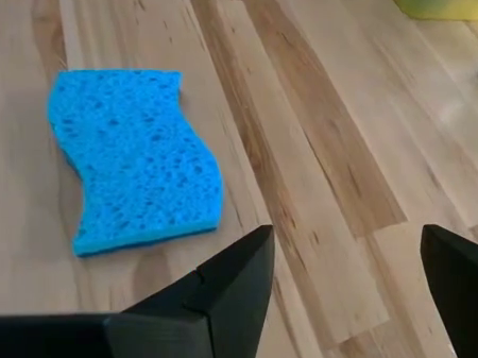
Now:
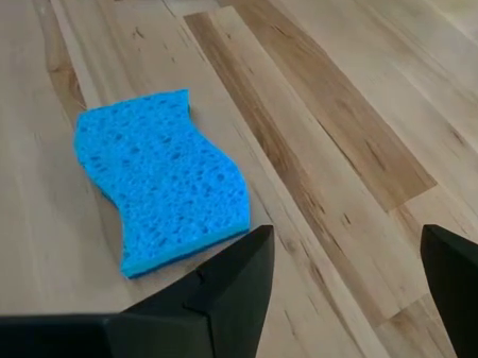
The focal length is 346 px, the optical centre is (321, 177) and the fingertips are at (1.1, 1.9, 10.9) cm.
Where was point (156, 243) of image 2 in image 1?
[117, 225]
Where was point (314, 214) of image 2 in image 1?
[285, 226]
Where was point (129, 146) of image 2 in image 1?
[107, 116]
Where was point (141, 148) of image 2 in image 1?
[121, 122]
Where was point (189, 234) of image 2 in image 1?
[154, 222]
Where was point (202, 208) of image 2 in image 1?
[173, 198]
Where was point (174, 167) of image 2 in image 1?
[152, 149]
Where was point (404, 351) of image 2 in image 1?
out of view
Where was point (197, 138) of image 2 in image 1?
[181, 124]
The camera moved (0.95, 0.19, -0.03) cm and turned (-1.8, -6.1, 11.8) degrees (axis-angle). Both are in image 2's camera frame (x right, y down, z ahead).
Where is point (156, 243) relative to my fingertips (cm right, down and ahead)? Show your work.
Match in image 1: (117, 225)
Lens distortion: small
Corrected for the turn = (117, 225) rotated by (1.8, 6.1, -11.8) degrees = (177, 246)
Shift in x = 177 - 156 = 21 px
Pixels from centre = 177 - 321 = -144 px
Depth = (focal length * move right - pixels from centre * move ahead) / shift = (346 * 0.95 - (-144) * (-0.03)) / 21 = (328.7 - 4.32) / 21 = 324.38 / 21 = 15.4 cm
Right of the camera = (x - centre x) * depth / focal length = (156 - 321) * 15.4 / 346 = -7.3 cm
Down from the camera = (y - centre y) * depth / focal length = (243 - 177) * 15.4 / 346 = 2.9 cm
Offset = (right, down, depth) - fingertips = (-7.3, 2.9, 15.4) - (1.1, 1.9, 10.9) = (-8.4, 1.0, 4.5) cm
Would the fingertips close on that exact spot? no
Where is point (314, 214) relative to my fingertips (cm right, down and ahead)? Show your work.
Match in image 1: (285, 226)
Lens distortion: small
Corrected for the turn = (285, 226) rotated by (1.8, 6.1, -11.8) degrees = (331, 217)
Shift in x = 331 - 314 = 17 px
Pixels from centre = 331 - 321 = 10 px
Depth = (focal length * move right - pixels from centre * move ahead) / shift = (346 * 0.95 - 10 * (-0.03)) / 17 = (328.7 - (-0.3)) / 17 = 329 / 17 = 19.4 cm
Right of the camera = (x - centre x) * depth / focal length = (314 - 321) * 19.4 / 346 = -0.4 cm
Down from the camera = (y - centre y) * depth / focal length = (214 - 177) * 19.4 / 346 = 2.1 cm
Offset = (right, down, depth) - fingertips = (-0.4, 2.1, 19.4) - (1.1, 1.9, 10.9) = (-1.5, 0.2, 8.5) cm
Would the fingertips close on that exact spot? no
